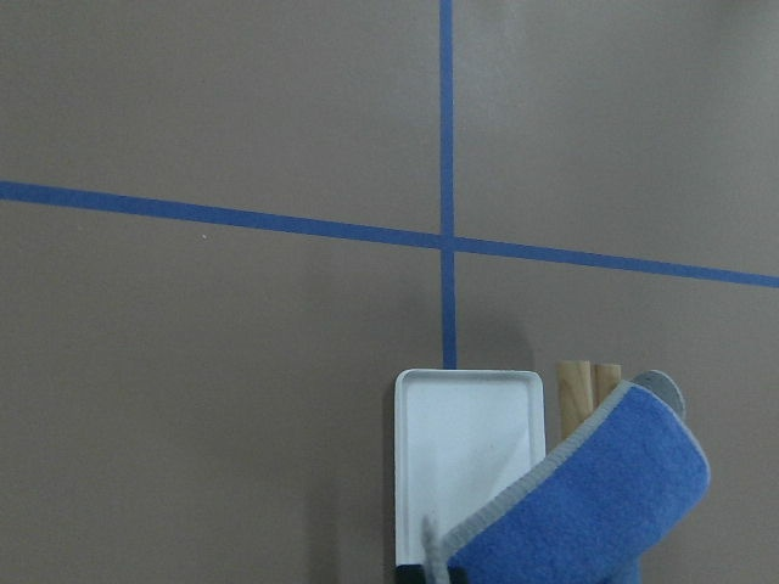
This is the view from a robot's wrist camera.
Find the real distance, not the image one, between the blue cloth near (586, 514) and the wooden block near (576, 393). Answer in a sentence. Measured point to point, the blue cloth near (586, 514) and the wooden block near (576, 393) are 0.057m apart.
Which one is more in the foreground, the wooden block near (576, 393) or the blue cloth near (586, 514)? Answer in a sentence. Of the wooden block near (576, 393) and the blue cloth near (586, 514), nearest the camera position is the blue cloth.
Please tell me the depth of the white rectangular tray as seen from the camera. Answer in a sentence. The image puts the white rectangular tray at a depth of 0.365m.
